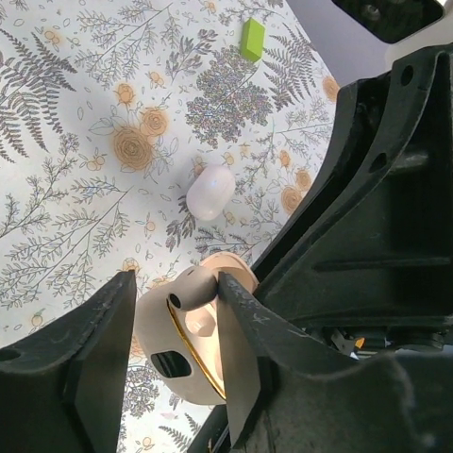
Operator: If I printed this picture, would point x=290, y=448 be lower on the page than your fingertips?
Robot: yes
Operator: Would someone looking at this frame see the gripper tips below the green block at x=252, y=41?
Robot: yes
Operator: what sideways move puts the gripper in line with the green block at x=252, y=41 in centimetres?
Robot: 9.2 cm right
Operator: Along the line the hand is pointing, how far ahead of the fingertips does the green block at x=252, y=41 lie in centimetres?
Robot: approx. 42.3 cm
